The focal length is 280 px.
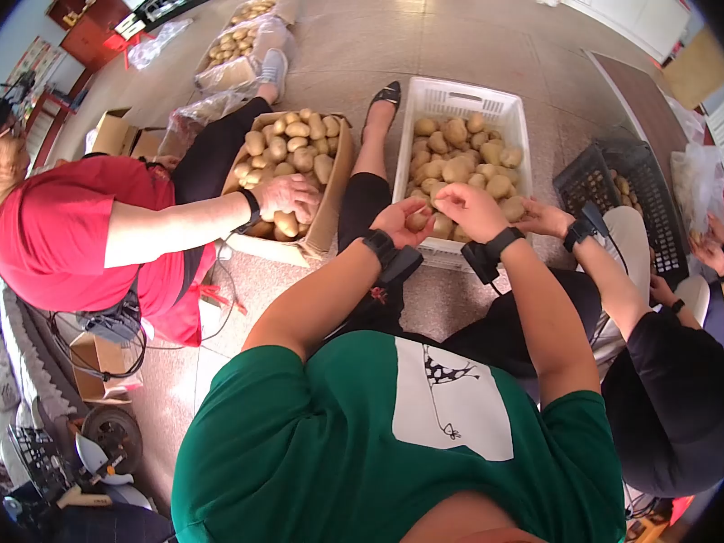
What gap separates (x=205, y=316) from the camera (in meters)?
0.89

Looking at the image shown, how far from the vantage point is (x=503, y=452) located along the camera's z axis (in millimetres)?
183

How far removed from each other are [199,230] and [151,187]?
0.834 ft

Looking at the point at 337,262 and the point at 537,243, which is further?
the point at 537,243

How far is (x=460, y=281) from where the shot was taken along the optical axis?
2.614ft

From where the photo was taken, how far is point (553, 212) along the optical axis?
40.7cm

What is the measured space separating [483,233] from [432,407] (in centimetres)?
25.2

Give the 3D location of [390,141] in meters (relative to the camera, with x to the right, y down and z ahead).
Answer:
(0.100, -0.439, 0.867)

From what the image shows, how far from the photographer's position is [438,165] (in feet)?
2.00

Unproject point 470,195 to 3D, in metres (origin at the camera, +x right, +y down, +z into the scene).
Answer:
(0.164, -0.113, 0.388)

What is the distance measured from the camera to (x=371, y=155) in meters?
0.74

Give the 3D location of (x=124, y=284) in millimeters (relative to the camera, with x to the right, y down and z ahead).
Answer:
(-497, 31, 426)

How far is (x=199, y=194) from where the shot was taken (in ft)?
2.02

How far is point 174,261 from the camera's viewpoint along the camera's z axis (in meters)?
0.54

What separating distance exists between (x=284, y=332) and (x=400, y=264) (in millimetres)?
191

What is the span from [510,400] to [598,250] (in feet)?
1.01

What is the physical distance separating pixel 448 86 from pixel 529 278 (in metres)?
0.61

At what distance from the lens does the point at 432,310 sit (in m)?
0.80

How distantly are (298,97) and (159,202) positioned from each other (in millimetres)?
807

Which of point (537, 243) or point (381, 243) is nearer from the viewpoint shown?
point (381, 243)
